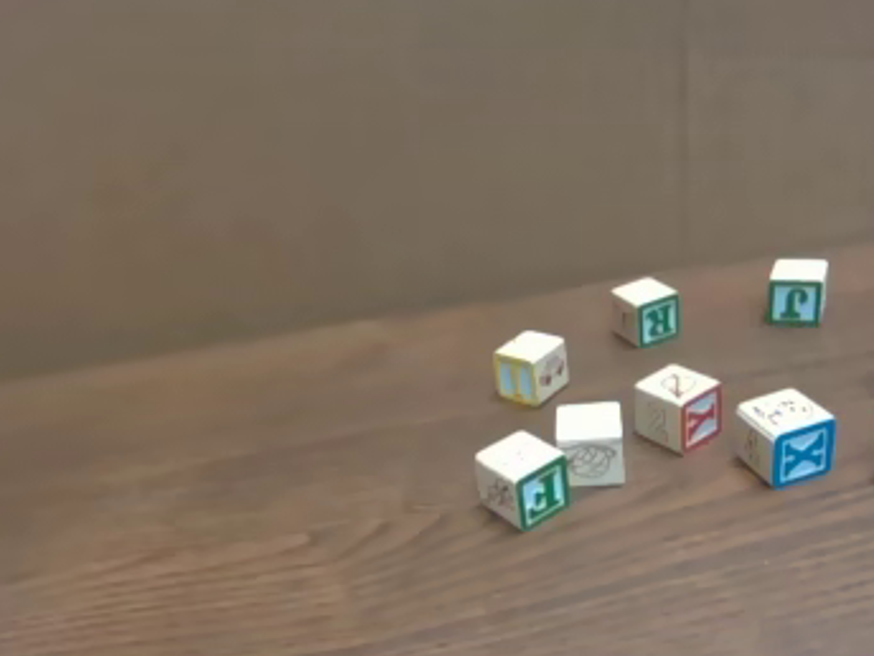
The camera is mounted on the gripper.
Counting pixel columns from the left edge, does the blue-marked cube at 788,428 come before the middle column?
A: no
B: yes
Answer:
A
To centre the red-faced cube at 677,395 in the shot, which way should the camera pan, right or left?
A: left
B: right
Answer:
B
